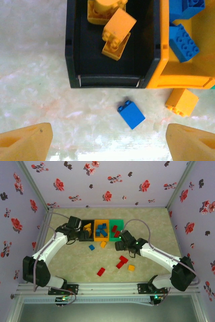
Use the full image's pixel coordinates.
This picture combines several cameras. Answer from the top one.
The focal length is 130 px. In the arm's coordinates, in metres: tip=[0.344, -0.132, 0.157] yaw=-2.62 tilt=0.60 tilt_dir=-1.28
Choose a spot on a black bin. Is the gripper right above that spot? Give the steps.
Black bin: at (111, 81)
Going straight down, the gripper lands at: (96, 102)
Offset right in the image ≈ 0.018 m
Offset up in the image ≈ 0.036 m
Image right, in the arm's axes = (cos(yaw), sin(yaw)) = (cos(-2.62), sin(-2.62)) = (-0.867, -0.498)
Image up, in the arm's axes = (-sin(yaw), cos(yaw)) = (0.498, -0.867)
Move = offset right * image right + offset up * image up = 0.018 * (-0.867, -0.498) + 0.036 * (0.498, -0.867) = (0.002, -0.040) m
Target = tip + move = (0.344, -0.132) + (0.002, -0.040) = (0.346, -0.172) m
Distance to move = sqrt(0.002^2 + (-0.040)^2) = 0.040 m
Lined up (within 0.02 m)? 0.040 >= 0.02, so no
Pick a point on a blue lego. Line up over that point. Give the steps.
Blue lego: at (131, 114)
Going straight down, the gripper lands at: (96, 102)
Offset right in the image ≈ 0.059 m
Offset up in the image ≈ -0.020 m
Image right, in the arm's axes = (cos(yaw), sin(yaw)) = (cos(-2.62), sin(-2.62)) = (-0.867, -0.498)
Image up, in the arm's axes = (-sin(yaw), cos(yaw)) = (0.498, -0.867)
Move = offset right * image right + offset up * image up = 0.059 * (-0.867, -0.498) + (-0.020) * (0.498, -0.867) = (-0.061, -0.012) m
Target = tip + move = (0.344, -0.132) + (-0.061, -0.012) = (0.283, -0.144) m
Distance to move = sqrt((-0.061)^2 + (-0.012)^2) = 0.062 m
Lined up before moving (within 0.02 m)? 0.062 >= 0.02, so no
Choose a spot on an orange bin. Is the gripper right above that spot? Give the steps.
Orange bin: at (181, 72)
Going straight down, the gripper lands at: (96, 102)
Offset right in the image ≈ 0.163 m
Offset up in the image ≈ 0.060 m
Image right, in the arm's axes = (cos(yaw), sin(yaw)) = (cos(-2.62), sin(-2.62)) = (-0.867, -0.498)
Image up, in the arm's axes = (-sin(yaw), cos(yaw)) = (0.498, -0.867)
Move = offset right * image right + offset up * image up = 0.163 * (-0.867, -0.498) + 0.060 * (0.498, -0.867) = (-0.111, -0.133) m
Target = tip + move = (0.344, -0.132) + (-0.111, -0.133) = (0.233, -0.265) m
Distance to move = sqrt((-0.111)^2 + (-0.133)^2) = 0.173 m
Lined up (within 0.02 m)? 0.173 >= 0.02, so no
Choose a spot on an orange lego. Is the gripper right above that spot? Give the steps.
Orange lego: at (181, 102)
Going straight down, the gripper lands at: (96, 102)
Offset right in the image ≈ 0.144 m
Offset up in the image ≈ 0.004 m
Image right, in the arm's axes = (cos(yaw), sin(yaw)) = (cos(-2.62), sin(-2.62)) = (-0.867, -0.498)
Image up, in the arm's axes = (-sin(yaw), cos(yaw)) = (0.498, -0.867)
Move = offset right * image right + offset up * image up = 0.144 * (-0.867, -0.498) + 0.004 * (0.498, -0.867) = (-0.123, -0.075) m
Target = tip + move = (0.344, -0.132) + (-0.123, -0.075) = (0.221, -0.207) m
Distance to move = sqrt((-0.123)^2 + (-0.075)^2) = 0.144 m
Lined up (within 0.02 m)? 0.144 >= 0.02, so no
